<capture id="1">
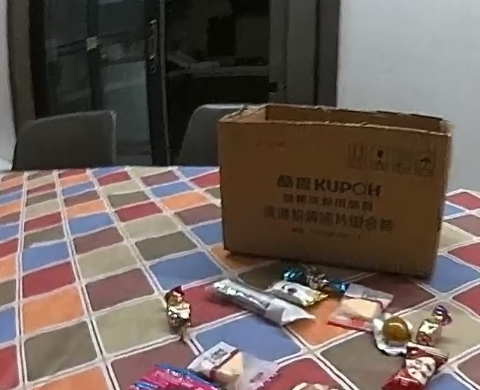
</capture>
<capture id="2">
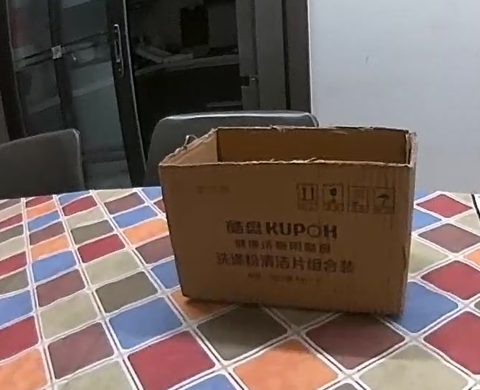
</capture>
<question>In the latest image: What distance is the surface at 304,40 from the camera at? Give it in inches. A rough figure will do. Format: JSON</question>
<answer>{"value_in": 54}</answer>
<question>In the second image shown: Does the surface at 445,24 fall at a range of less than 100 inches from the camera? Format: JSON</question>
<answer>{"value": true}</answer>
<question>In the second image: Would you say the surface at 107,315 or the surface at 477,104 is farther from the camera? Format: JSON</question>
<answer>{"value": "surface at 477,104"}</answer>
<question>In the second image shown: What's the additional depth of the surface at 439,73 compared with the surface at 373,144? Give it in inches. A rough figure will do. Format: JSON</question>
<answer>{"value_in": 31}</answer>
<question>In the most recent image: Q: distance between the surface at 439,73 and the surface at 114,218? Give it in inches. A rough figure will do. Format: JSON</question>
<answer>{"value_in": 42}</answer>
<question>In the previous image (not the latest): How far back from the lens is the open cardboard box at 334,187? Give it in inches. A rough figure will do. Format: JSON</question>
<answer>{"value_in": 17}</answer>
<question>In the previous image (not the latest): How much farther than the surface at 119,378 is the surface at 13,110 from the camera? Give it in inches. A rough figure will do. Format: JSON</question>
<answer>{"value_in": 66}</answer>
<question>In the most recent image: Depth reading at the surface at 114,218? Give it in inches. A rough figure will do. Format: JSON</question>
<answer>{"value_in": 29}</answer>
